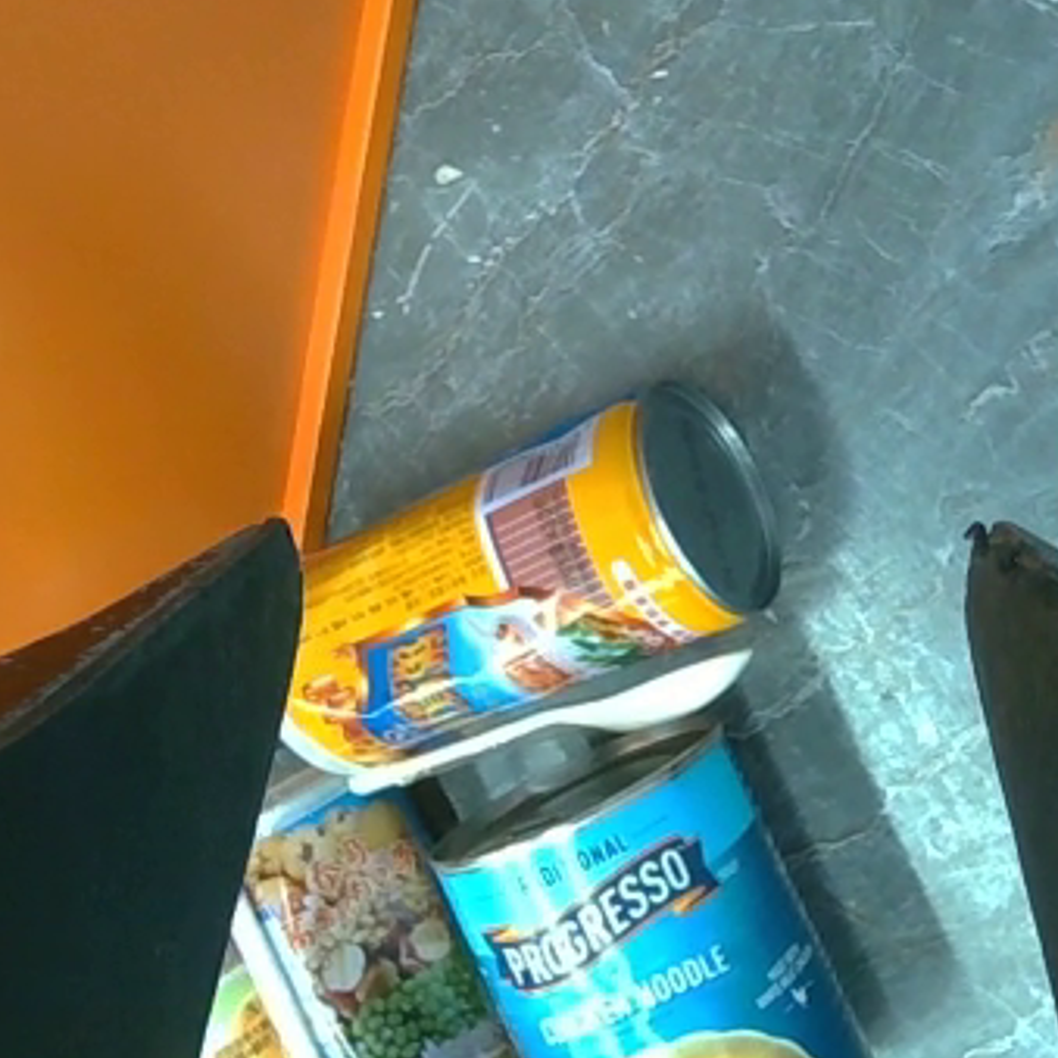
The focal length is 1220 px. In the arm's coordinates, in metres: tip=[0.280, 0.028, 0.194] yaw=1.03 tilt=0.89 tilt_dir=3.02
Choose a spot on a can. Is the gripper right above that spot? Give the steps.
Can: at (631, 922)
Going straight down, the gripper lands at: (951, 431)
Offset right in the image ~ -0.055 m
Offset up in the image ~ -0.111 m
Image right, in the arm's axes = (cos(yaw), sin(yaw)) = (cos(1.03), sin(1.03)) = (0.515, 0.857)
Image up, in the arm's axes = (-sin(yaw), cos(yaw)) = (-0.857, 0.515)
Move = offset right * image right + offset up * image up = -0.055 * (0.515, 0.857) + (-0.111) * (-0.857, 0.515) = (0.067, -0.104) m
Goal = tip + move = (0.280, 0.028) + (0.067, -0.104) = (0.347, -0.076) m
Distance to move = sqrt(0.067**2 + (-0.104)**2) = 0.124 m
Lined up (within 0.02 m)? 0.124 >= 0.02, so no
